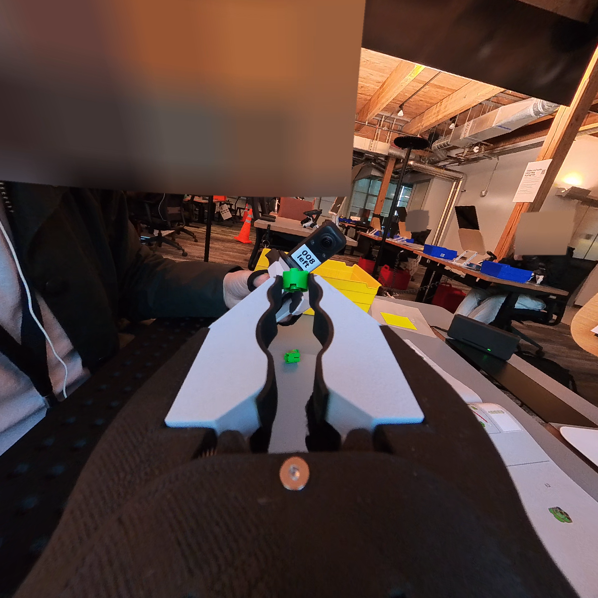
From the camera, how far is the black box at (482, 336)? About 576mm
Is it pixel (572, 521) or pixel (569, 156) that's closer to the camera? Pixel (572, 521)
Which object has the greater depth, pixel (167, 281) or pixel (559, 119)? Pixel (559, 119)
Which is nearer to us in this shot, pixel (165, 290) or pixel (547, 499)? Pixel (547, 499)
